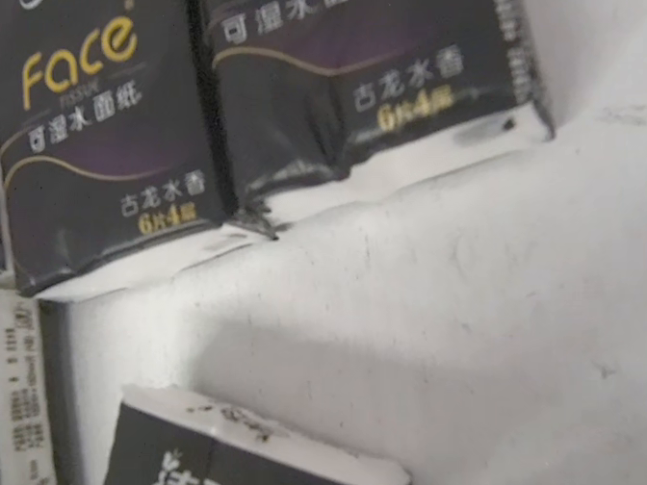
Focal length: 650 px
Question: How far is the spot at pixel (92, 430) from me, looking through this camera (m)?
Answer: Depth: 0.122 meters.

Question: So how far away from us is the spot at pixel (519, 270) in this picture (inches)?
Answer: 4.1 inches, roughly.

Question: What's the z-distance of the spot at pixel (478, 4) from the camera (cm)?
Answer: The camera is 8.8 centimeters from the spot at pixel (478, 4).

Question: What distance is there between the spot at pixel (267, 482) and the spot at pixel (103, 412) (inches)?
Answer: It comes to 2.1 inches.

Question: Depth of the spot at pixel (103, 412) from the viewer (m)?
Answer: Somewhere near 0.122 meters.

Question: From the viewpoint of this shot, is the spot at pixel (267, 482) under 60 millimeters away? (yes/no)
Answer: No

